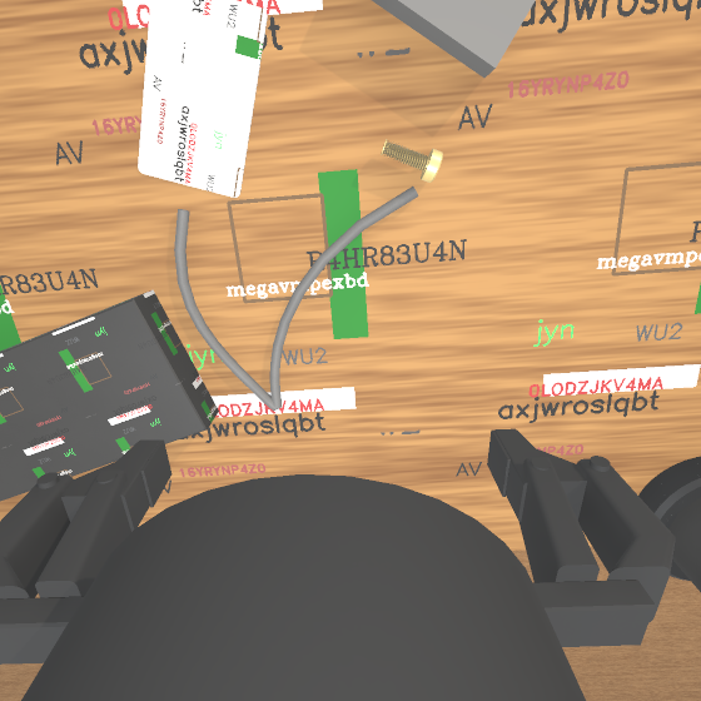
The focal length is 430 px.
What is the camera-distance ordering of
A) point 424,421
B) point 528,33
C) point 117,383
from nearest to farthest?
point 528,33 < point 117,383 < point 424,421

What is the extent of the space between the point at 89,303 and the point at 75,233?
0.040 m

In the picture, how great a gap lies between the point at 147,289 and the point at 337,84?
15.1 centimetres

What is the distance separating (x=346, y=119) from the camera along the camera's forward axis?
217 millimetres

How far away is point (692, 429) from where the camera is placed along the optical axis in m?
0.274

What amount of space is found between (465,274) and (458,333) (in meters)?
0.035

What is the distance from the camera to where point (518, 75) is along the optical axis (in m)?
0.209

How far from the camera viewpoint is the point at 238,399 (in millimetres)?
271

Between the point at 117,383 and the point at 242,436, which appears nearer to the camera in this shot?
the point at 117,383

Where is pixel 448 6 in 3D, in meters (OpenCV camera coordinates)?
(0.042, -0.148, 0.186)

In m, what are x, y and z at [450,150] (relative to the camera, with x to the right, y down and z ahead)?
(0.051, -0.103, 0.221)

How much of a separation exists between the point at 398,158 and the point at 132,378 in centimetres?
18.5

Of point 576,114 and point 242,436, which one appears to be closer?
point 576,114

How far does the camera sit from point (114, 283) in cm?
24.7

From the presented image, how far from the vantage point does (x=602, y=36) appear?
0.203 meters

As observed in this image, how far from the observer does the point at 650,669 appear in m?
1.599

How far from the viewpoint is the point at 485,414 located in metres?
0.272
